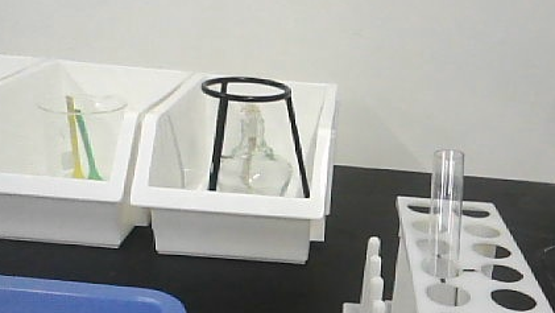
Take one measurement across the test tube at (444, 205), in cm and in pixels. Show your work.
True size ~ 7.3 cm
Endpoints: (441, 279), (447, 149)
Apparent size = sqrt((447 - 441)**2 + (279 - 149)**2) = 130 px
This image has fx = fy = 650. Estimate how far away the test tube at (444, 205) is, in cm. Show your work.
Depth = focal length * true size / apparent size = 650 * 7.3 / 130 = 36.5 cm
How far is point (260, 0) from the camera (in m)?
0.74
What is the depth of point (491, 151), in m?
0.80
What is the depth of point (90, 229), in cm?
54.7
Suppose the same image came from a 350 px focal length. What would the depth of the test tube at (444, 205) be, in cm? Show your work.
Depth = focal length * true size / apparent size = 350 * 7.3 / 130 = 19.7 cm
